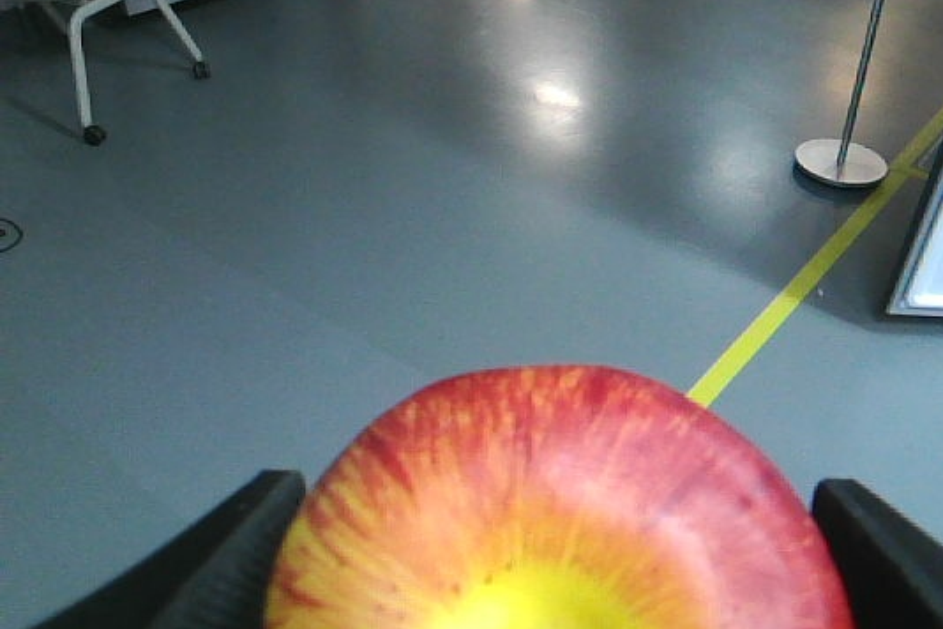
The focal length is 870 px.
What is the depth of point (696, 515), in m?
0.10
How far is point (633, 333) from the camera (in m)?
1.98
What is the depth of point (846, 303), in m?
2.10
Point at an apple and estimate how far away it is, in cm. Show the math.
Location: (551, 569)
Edge pixels: (276, 568), (834, 568)
Apparent size = 834 - 276 = 558 px
True size ≈ 6.2 cm
Distance = focal length · true size / apparent size = 870 · 6.2 / 558 = 9.7 cm
